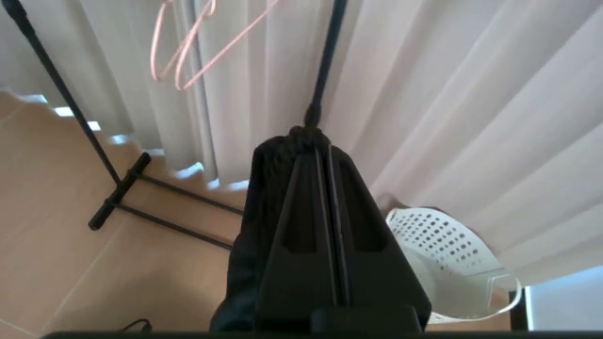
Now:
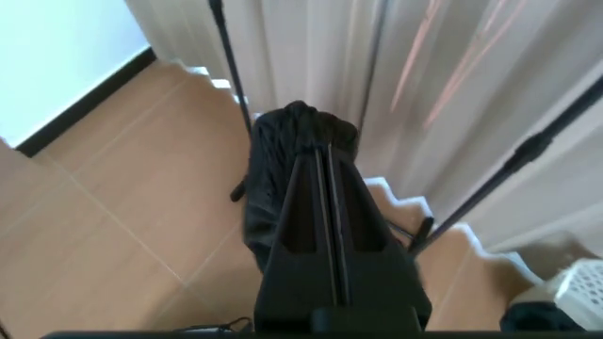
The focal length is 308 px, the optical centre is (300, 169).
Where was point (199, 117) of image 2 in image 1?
[41, 148]
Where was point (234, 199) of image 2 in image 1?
[94, 227]
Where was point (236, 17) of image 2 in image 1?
[63, 35]
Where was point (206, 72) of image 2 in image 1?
[45, 100]
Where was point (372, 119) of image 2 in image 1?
[217, 122]
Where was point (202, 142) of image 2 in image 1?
[47, 175]
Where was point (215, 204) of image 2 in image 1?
[70, 239]
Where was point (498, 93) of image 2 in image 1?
[306, 86]
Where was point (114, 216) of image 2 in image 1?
out of view
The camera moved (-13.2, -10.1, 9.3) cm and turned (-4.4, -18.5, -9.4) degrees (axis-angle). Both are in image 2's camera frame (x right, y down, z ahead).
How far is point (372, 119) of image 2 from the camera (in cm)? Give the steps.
In image 1: (217, 122)
Lens distortion: small
With the camera's turn undone = (217, 122) rotated by (4.4, 18.5, 9.4) degrees = (328, 94)
Parallax in x = 328 − 372 = -44 px
Pixels from centre = 328 − 300 = 28 px
Depth = (focal length × move right − pixels from centre × move ahead) / parallax = (308 × (-13.2) − 28 × 9.3) / (-44) = (-4065.6 − 260.4) / (-44) = -4326 / (-44) = 98.3 cm
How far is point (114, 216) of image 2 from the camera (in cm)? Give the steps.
In image 1: out of view, so can't triangulate
Depth ≈ 135.2 cm
